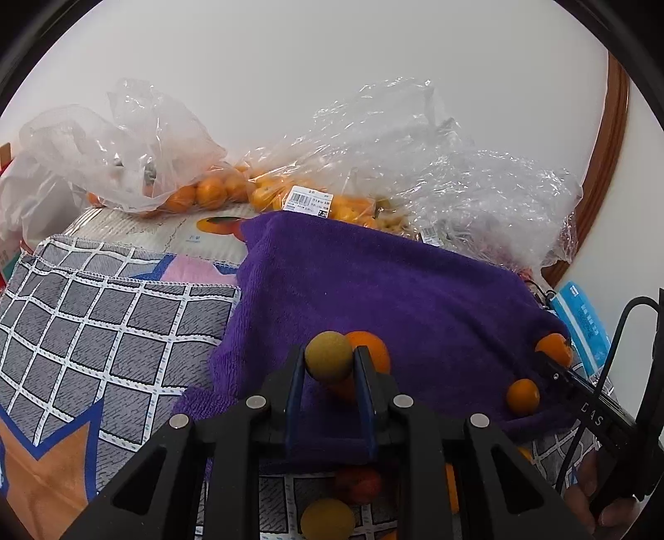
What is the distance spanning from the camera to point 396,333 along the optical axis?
0.202 meters

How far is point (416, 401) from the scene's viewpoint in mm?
76

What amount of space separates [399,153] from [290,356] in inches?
11.69

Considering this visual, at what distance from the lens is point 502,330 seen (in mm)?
240

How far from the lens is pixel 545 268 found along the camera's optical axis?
1.640ft

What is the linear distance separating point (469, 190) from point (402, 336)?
21.4cm

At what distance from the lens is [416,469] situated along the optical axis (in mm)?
49

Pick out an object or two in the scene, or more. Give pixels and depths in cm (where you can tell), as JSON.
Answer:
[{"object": "small orange", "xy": [372, 347]}, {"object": "purple towel", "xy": [394, 291], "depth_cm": 24.2}, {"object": "small yellow-brown fruit", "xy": [329, 356], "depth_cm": 10.8}]

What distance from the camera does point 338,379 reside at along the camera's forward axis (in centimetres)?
11.0

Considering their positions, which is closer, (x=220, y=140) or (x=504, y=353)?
(x=504, y=353)

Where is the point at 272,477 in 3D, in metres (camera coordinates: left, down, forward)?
(0.029, 0.099, 0.105)

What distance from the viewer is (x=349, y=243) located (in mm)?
249

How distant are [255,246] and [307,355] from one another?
117 millimetres

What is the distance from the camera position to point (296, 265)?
21.2 cm

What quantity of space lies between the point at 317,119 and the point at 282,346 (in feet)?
0.832

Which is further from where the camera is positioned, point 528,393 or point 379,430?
point 528,393

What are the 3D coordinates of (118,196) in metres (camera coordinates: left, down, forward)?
(0.232, -0.101, 0.197)

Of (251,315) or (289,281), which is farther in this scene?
(289,281)
